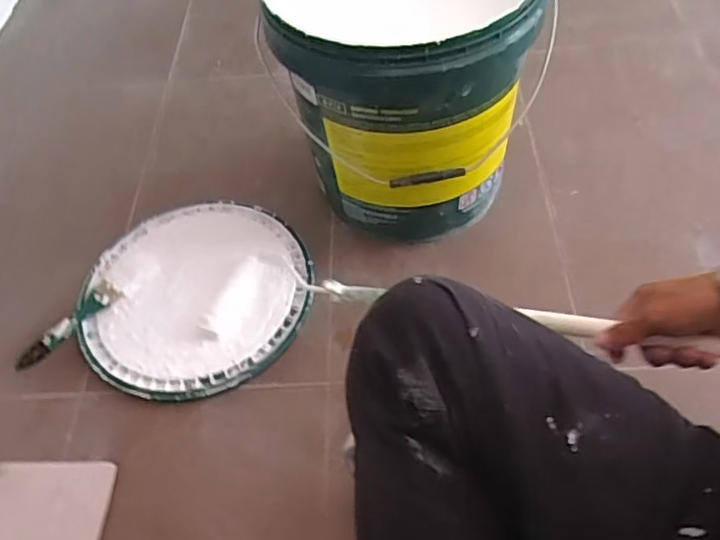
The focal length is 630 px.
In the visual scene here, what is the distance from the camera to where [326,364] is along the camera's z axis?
777 mm

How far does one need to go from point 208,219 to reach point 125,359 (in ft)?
0.79

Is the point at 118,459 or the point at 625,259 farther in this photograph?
the point at 625,259

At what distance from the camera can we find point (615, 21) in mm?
1197

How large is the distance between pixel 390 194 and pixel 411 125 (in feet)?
0.38

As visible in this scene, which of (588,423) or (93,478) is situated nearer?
(588,423)

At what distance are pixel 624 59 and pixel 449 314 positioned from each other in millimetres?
826

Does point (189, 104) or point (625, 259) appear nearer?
point (625, 259)

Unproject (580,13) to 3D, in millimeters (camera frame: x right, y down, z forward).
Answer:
(415, -483, 1189)

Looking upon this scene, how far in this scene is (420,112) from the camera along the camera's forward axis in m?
0.68

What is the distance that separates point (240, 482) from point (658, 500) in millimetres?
435

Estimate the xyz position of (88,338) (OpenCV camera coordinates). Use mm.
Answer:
(-355, 90, 826)

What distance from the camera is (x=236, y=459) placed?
721 mm

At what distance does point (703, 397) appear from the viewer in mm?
741

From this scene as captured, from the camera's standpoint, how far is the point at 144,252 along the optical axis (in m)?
0.90

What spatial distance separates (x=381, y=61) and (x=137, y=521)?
547 mm

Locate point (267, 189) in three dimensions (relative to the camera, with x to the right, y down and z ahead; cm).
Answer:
(-15.6, -13.6, 107.2)

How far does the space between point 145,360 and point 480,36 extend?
0.55 m

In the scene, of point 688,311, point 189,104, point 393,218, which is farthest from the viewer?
point 189,104

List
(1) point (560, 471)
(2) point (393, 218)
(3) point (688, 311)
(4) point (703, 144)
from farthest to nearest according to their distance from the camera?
(4) point (703, 144) > (2) point (393, 218) > (3) point (688, 311) > (1) point (560, 471)

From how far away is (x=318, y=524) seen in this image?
2.199 ft

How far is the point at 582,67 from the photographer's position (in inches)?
42.40

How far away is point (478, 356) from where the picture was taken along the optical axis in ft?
1.60
